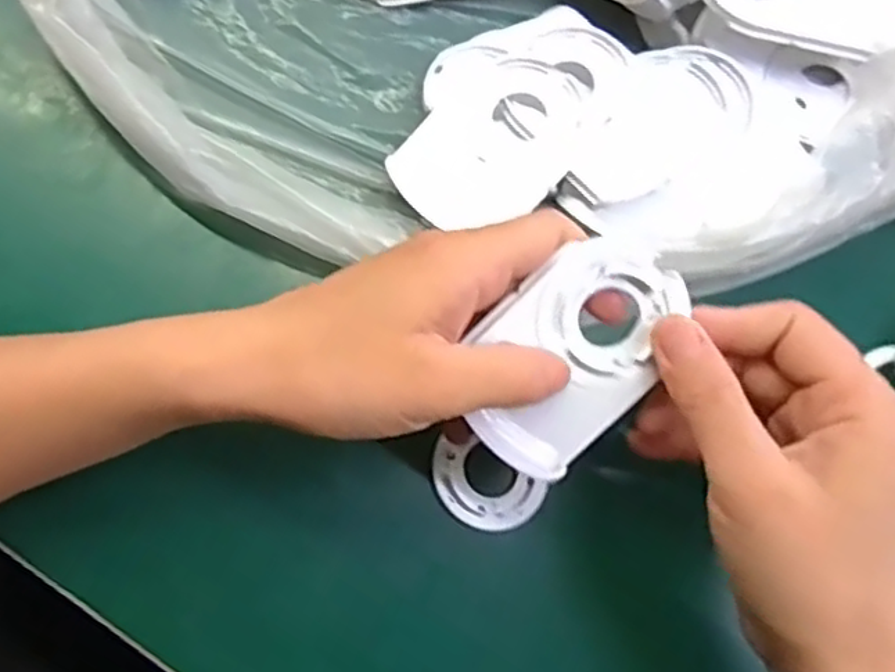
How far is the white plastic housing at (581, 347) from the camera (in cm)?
27.5
